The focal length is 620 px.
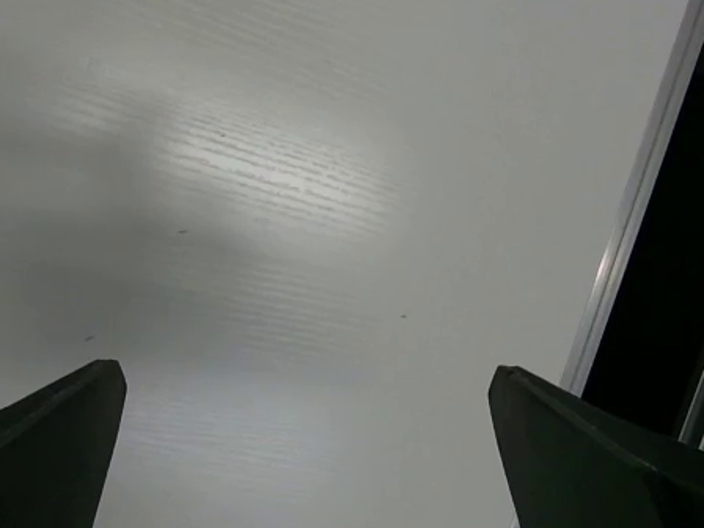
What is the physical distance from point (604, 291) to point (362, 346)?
15.6 centimetres

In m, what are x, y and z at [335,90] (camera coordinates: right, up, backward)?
(-0.008, 0.084, -0.303)

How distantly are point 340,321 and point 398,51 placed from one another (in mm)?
139

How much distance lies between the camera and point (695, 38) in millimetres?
368

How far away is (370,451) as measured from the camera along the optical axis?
13.64 inches

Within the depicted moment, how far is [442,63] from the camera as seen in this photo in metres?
0.319

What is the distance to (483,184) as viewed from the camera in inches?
13.36

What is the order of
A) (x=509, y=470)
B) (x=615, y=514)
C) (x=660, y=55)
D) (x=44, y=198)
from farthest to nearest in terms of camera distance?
(x=660, y=55) > (x=44, y=198) > (x=509, y=470) > (x=615, y=514)

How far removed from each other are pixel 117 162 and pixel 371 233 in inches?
5.09

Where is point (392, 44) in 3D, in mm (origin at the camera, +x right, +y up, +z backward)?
(19, 107, -308)

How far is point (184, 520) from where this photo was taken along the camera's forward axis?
0.317 metres

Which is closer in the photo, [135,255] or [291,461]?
[135,255]

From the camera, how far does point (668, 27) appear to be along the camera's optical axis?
1.178 feet

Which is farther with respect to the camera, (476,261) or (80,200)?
(476,261)

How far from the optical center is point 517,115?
13.34 inches

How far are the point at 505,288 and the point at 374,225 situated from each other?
0.089 m

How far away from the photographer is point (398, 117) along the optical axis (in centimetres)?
31.6

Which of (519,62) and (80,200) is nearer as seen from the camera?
(80,200)

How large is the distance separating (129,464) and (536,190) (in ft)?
0.858

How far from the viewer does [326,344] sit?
326 millimetres

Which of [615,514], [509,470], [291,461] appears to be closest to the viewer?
[615,514]

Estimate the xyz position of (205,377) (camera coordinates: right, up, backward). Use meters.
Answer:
(-0.074, -0.058, -0.307)

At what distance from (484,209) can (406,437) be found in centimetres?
13.5
